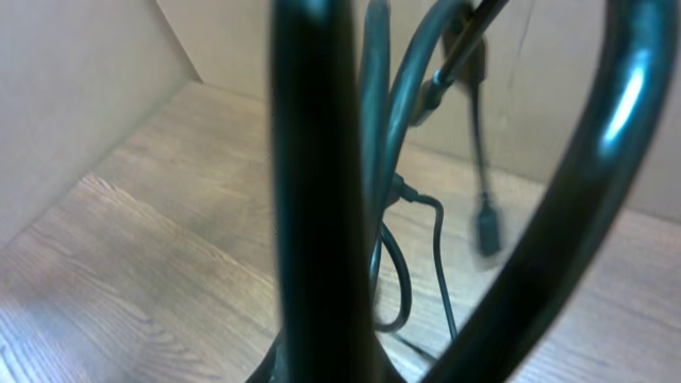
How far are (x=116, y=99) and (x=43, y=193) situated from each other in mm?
286

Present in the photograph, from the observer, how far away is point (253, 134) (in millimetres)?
837

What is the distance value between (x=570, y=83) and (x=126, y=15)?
96.8cm

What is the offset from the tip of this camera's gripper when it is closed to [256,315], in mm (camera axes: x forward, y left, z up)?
(480, 134, -175)

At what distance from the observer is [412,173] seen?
2.226 feet

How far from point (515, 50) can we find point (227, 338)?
613mm

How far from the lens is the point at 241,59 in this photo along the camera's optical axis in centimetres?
81.4

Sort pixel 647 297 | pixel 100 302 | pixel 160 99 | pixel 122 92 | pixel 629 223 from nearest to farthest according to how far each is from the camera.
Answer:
pixel 647 297, pixel 629 223, pixel 100 302, pixel 122 92, pixel 160 99

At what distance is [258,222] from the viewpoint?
684 millimetres

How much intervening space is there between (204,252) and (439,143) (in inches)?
19.93

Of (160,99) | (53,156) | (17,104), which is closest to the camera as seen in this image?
(17,104)

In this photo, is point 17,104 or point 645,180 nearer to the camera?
point 645,180

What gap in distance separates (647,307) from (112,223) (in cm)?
97.4

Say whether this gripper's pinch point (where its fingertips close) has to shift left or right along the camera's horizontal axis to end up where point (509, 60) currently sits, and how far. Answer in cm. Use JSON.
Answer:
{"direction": "right", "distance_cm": 24.1}

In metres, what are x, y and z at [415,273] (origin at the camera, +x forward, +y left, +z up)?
(0.563, -0.127, -0.137)

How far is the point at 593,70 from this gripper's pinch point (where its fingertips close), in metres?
0.503

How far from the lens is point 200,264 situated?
2.146ft

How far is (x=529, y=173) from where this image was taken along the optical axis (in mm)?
617

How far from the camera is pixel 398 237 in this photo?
0.606 metres

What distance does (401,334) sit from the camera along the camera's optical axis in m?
0.514

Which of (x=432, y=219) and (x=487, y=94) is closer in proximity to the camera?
(x=487, y=94)

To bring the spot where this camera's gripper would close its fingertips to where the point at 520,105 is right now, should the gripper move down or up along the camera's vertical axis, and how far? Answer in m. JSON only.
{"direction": "up", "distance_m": 0.163}

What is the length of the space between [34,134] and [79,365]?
52.2cm

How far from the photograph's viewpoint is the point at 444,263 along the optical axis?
1.850 ft

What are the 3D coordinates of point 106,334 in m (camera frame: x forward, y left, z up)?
(0.608, 0.410, -0.258)

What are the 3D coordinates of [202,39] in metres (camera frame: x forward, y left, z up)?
(0.841, 0.330, 0.368)

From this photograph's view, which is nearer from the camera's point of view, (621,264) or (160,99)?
(621,264)
